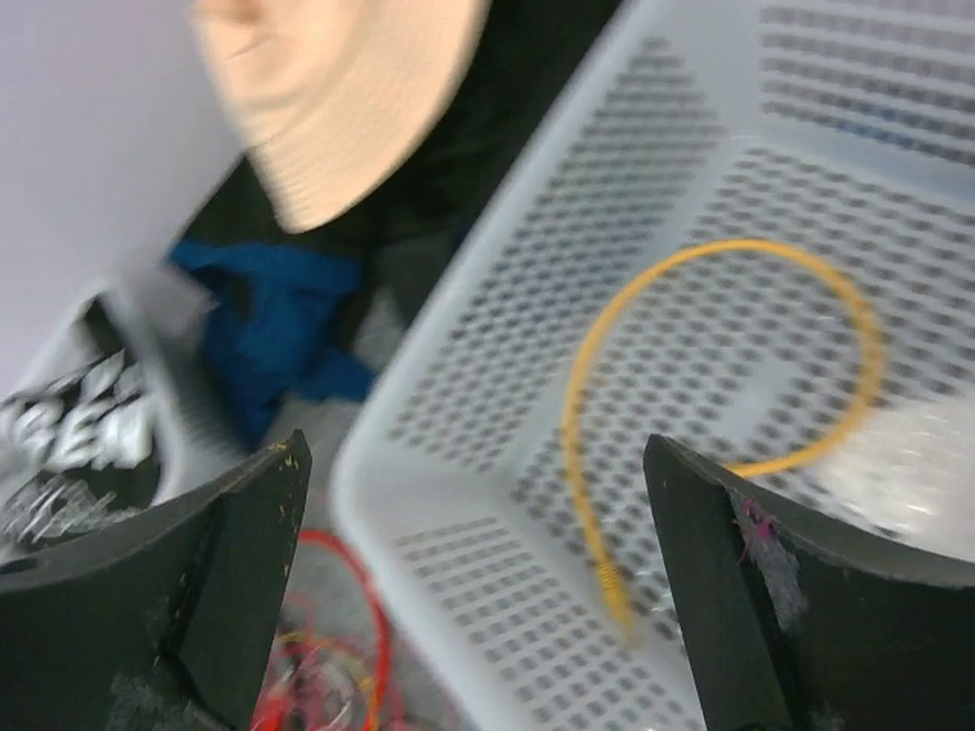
1. With 4 inches more along my pointing direction, would I still be short of the white basket at <811, 125>? True or false?
true
2. For alignment with the white basket at <811, 125>, would you move the gripper left or right? Tell me briefly.
right
